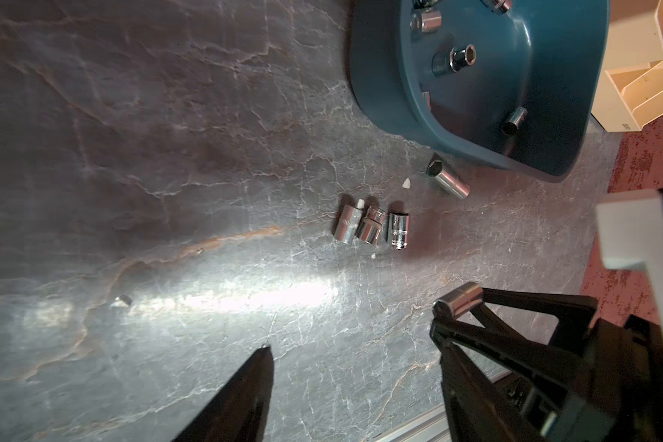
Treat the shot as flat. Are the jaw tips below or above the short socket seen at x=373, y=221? below
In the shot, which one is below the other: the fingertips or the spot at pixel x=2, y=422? the spot at pixel x=2, y=422
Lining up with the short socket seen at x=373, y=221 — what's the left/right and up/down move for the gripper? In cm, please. right 1.2 centimeters / up 0.2 centimeters
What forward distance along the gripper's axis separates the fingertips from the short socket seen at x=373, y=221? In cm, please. 9.9 centimeters
